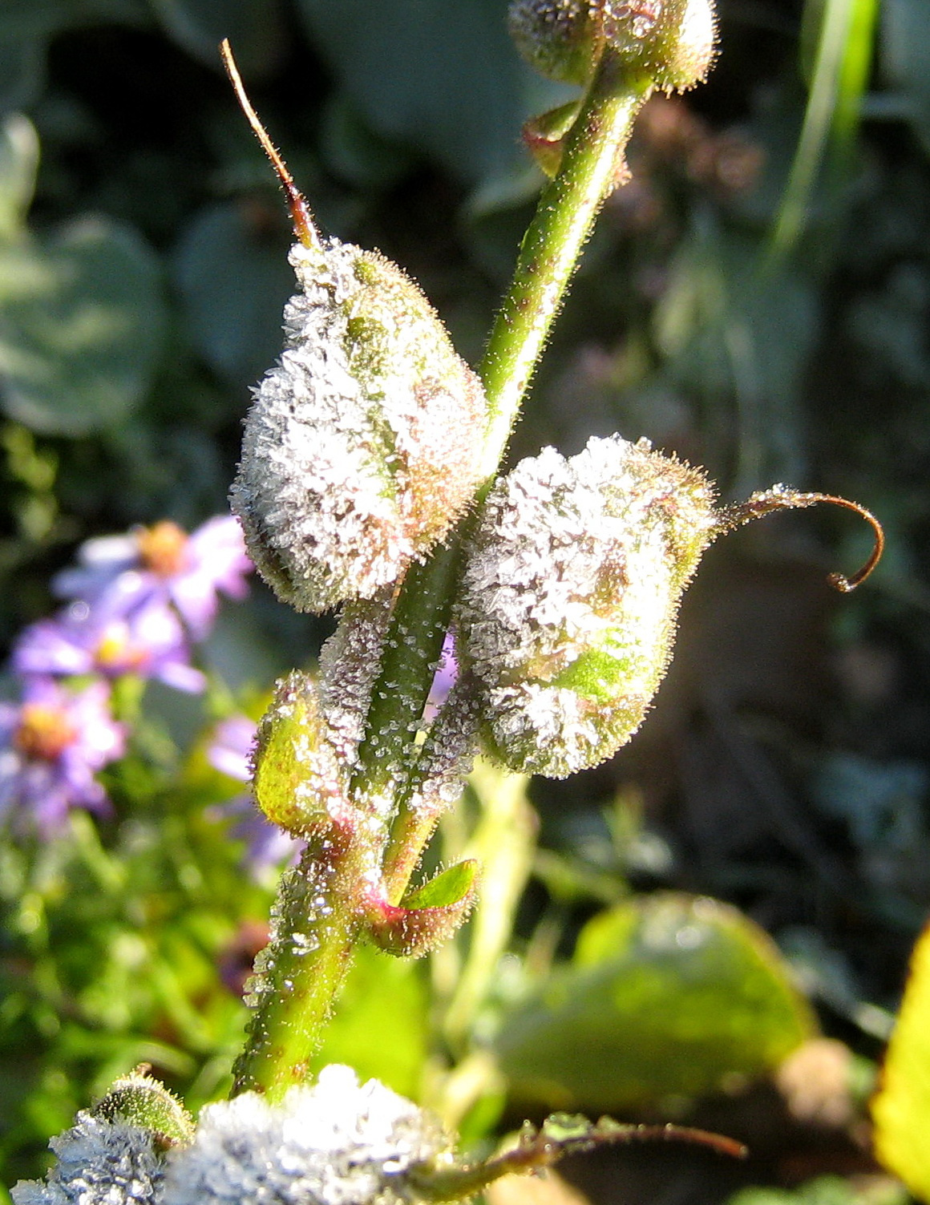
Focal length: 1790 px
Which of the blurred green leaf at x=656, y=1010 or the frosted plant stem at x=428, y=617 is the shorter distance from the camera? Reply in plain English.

The frosted plant stem.

